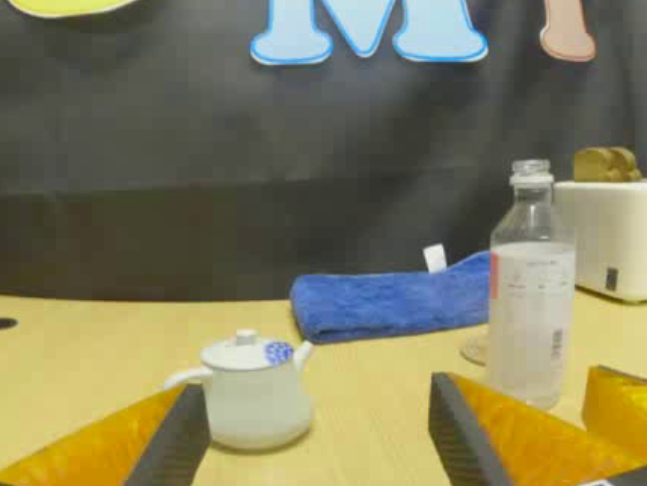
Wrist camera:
Of the two, the bottle seen at (531, 287) and the spot at (246, 287), the one nearest the camera is the bottle seen at (531, 287).
As the crow flies, the bottle seen at (531, 287) to the blue-patterned lid seen at (246, 352) is 19.5 centimeters.
The camera depth at the spot at (409, 221) is 71.9 centimeters.
